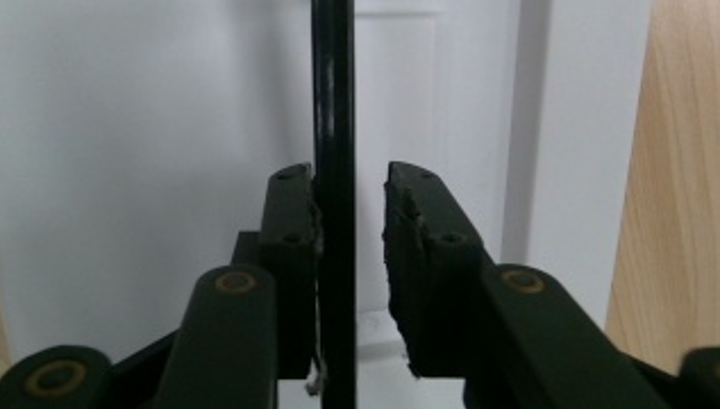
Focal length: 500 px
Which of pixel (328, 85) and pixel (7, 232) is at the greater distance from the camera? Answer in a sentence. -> Given pixel (328, 85) and pixel (7, 232), the farther one from the lens is pixel (7, 232).
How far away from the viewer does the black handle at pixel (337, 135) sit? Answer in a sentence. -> The camera is separated from the black handle at pixel (337, 135) by 7.7 cm.
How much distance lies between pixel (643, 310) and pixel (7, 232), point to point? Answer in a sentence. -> The 3D distance between pixel (643, 310) and pixel (7, 232) comes to 22.3 cm.
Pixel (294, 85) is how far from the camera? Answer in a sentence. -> From the lens, pixel (294, 85) is about 11.8 cm away.
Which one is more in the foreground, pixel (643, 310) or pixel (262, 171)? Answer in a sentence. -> Between pixel (262, 171) and pixel (643, 310), the nearer to the camera turns out to be pixel (262, 171).
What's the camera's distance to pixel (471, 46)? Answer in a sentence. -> From where the picture was taken, pixel (471, 46) is about 13.1 cm away.
